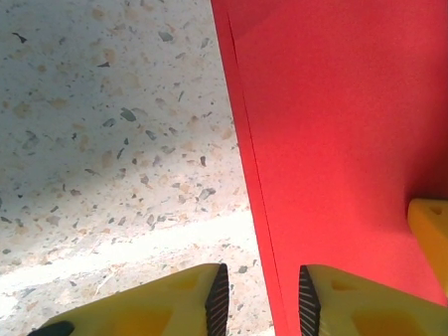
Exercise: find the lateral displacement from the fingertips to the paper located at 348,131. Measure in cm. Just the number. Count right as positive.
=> 3
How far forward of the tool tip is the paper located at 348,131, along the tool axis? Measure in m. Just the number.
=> 0.07
